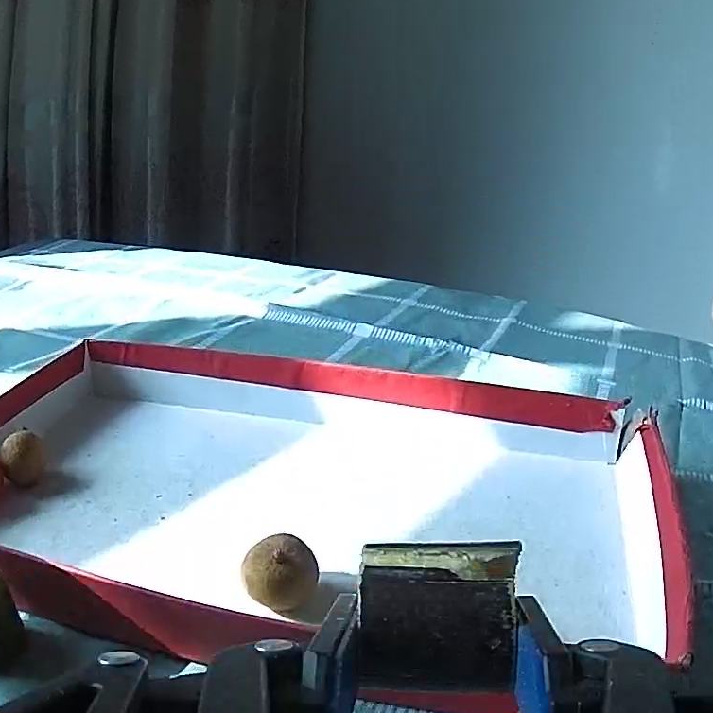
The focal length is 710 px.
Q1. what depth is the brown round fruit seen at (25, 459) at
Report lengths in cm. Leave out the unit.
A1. 29.4

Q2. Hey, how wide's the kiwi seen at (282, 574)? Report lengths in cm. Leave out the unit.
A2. 2.8

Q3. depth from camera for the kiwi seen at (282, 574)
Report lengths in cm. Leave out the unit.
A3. 24.5

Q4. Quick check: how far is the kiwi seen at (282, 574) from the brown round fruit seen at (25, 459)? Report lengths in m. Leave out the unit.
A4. 0.152

